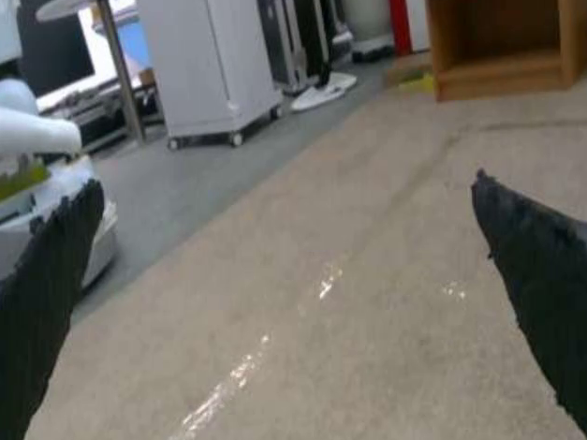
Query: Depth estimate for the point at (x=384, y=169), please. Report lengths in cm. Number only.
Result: 128.8
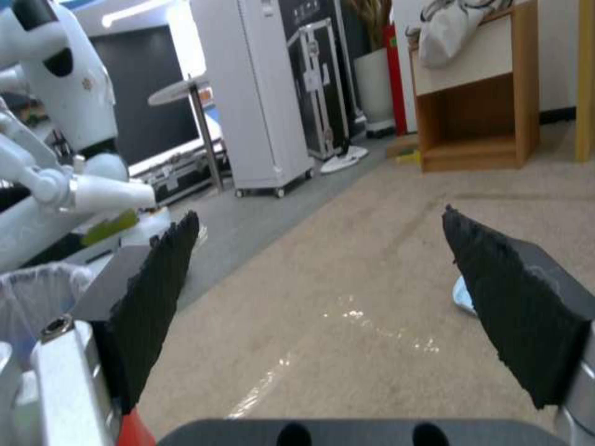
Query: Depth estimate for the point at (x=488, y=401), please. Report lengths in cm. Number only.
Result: 48.7
